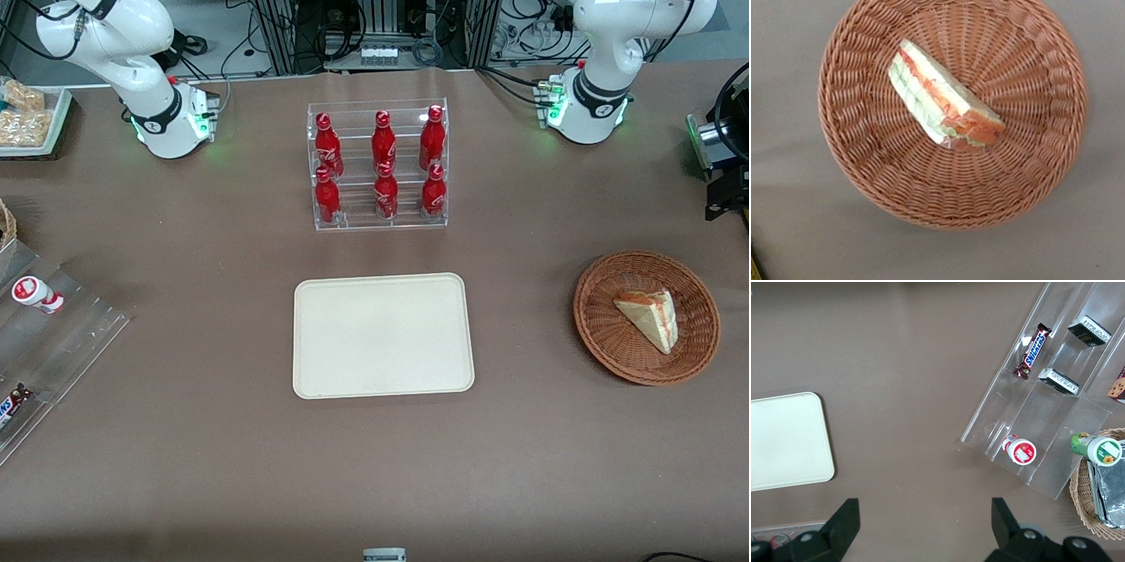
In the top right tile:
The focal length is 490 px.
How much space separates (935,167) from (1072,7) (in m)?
0.25

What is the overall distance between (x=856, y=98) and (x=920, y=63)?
104mm

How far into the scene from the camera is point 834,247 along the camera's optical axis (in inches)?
26.73

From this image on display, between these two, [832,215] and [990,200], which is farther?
[832,215]

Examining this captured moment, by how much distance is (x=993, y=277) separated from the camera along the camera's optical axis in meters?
0.66

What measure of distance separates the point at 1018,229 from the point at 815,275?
0.28 meters

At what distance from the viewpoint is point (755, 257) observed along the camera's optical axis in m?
0.70

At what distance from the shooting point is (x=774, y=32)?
24.20 inches

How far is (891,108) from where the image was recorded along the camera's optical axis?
23.83 inches

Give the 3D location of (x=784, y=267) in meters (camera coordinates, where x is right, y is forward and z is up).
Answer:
(-0.199, 0.698, -0.170)

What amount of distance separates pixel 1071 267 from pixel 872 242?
0.26 metres

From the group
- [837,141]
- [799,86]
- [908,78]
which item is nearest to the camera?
[908,78]

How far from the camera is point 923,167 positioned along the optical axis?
61.5 centimetres

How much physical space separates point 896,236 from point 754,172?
0.634 feet

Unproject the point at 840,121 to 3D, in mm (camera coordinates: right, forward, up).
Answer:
(-106, 583, 21)

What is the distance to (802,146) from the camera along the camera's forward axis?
64.7cm

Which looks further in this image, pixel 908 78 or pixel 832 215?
pixel 832 215

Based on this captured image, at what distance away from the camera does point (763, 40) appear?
61.9 cm

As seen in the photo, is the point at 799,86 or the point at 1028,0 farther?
the point at 799,86

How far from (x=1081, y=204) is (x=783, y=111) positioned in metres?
0.39

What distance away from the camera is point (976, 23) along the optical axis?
0.56 meters

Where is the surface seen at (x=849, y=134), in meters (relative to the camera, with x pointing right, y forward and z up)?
(-0.098, 0.592, 0.006)

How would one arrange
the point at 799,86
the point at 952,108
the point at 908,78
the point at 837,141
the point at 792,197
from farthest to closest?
the point at 792,197, the point at 799,86, the point at 837,141, the point at 908,78, the point at 952,108
